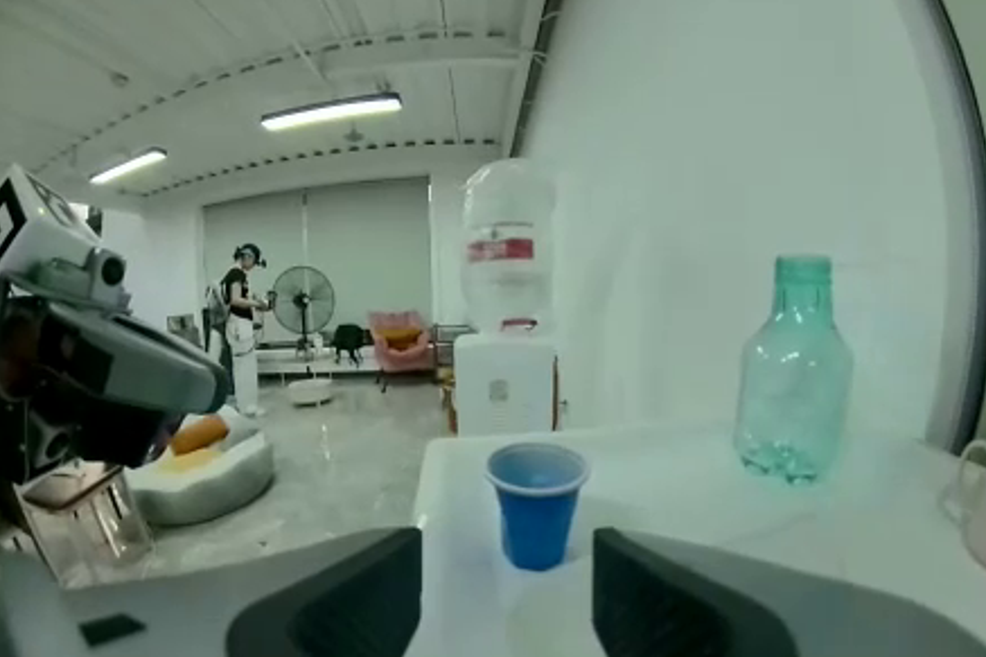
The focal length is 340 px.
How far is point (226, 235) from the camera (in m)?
3.958
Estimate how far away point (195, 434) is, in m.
1.629
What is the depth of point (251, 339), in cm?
285.2
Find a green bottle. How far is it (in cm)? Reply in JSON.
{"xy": [795, 369], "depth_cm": 29.0}
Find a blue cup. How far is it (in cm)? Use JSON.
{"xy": [538, 504], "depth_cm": 20.9}
